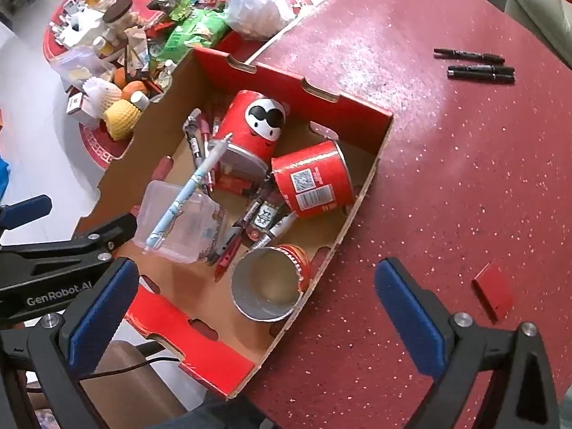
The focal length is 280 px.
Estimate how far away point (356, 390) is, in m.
0.23
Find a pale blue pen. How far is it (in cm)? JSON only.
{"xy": [154, 239], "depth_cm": 24.5}
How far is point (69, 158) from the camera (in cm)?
114.1
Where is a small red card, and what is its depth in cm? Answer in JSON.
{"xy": [491, 283], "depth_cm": 23.1}
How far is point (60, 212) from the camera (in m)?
1.06
